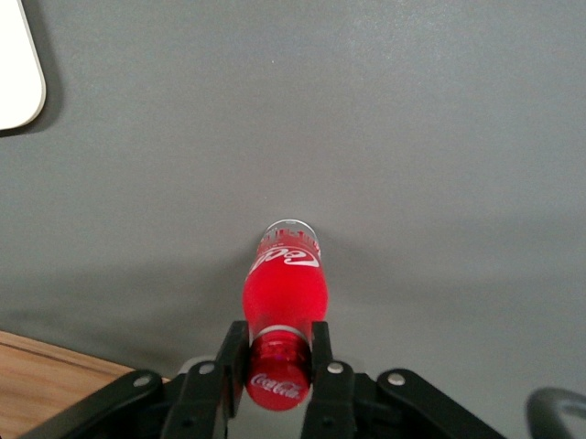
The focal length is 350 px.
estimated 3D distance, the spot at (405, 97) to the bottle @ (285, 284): 8 inches.
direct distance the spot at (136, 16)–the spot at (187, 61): 2 inches.
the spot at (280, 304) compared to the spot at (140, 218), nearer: The spot at (280, 304).
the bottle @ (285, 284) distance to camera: 7 inches.
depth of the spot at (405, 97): 12 inches.
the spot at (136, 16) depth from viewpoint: 11 inches.
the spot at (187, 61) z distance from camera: 11 inches.
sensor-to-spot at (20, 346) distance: 12 inches.
